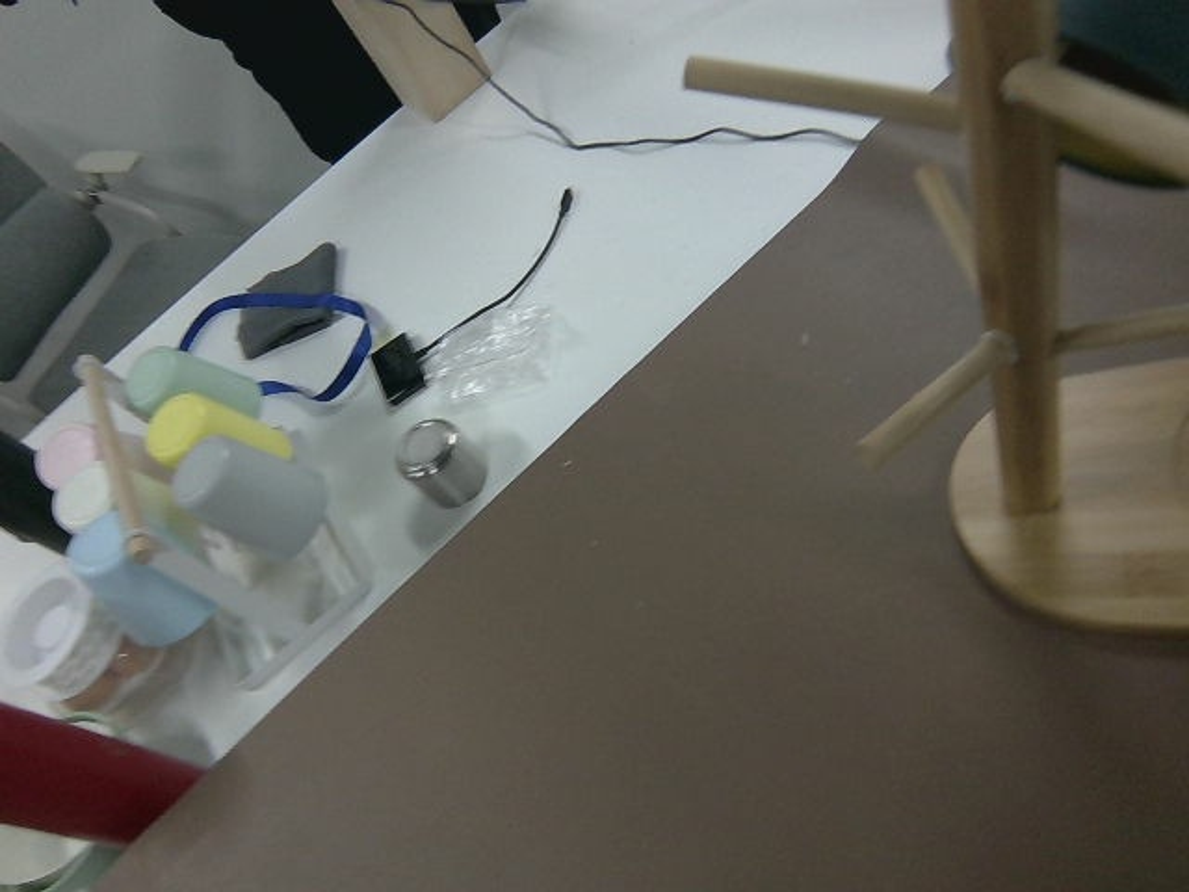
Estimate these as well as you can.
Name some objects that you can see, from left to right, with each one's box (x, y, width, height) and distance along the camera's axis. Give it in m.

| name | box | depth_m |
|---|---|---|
| gray cloth | [238, 243, 100, 116] | 0.920 |
| black power adapter | [370, 333, 55, 74] | 0.787 |
| clear plastic packaging | [425, 305, 127, 98] | 0.759 |

